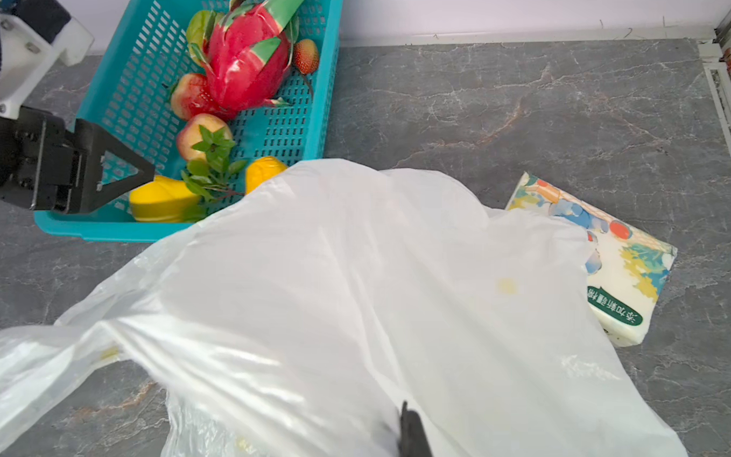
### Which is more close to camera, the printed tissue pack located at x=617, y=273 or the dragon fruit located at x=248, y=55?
Should be the printed tissue pack.

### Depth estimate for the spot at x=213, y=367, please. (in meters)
The spot at x=213, y=367 sits about 0.077m away.

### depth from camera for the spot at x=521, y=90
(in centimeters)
Maybe 43.1cm.

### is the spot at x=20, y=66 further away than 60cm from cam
No

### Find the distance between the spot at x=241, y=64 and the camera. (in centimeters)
I'd say 42.2cm.

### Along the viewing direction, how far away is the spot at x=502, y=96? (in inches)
It's roughly 17.1in from the lens.

